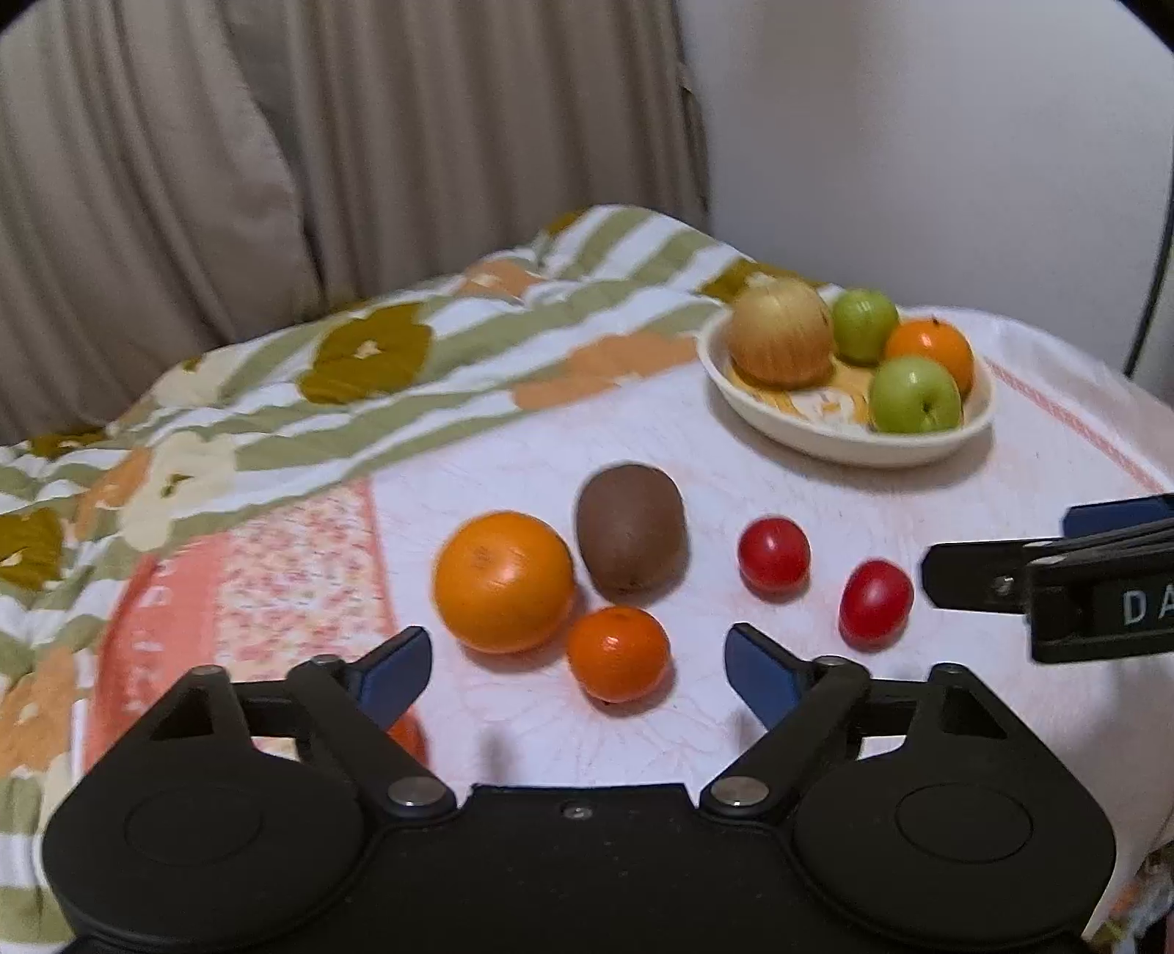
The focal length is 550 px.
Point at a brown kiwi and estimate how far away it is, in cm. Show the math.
Location: (629, 511)
Edge pixels: (620, 464), (641, 592)
Span in pixels = √((641 - 620)² + (592 - 464)²) = 130 px
Actual span ≈ 5.9 cm
Depth = focal length · actual span / span in pixels = 550 · 5.9 / 130 = 25.0 cm
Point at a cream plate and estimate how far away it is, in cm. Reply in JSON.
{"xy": [837, 435], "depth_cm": 24.5}
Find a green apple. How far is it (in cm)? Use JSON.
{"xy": [915, 395], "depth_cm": 24.1}
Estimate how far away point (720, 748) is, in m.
0.179
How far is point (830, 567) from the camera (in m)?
0.231
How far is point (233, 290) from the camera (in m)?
0.966
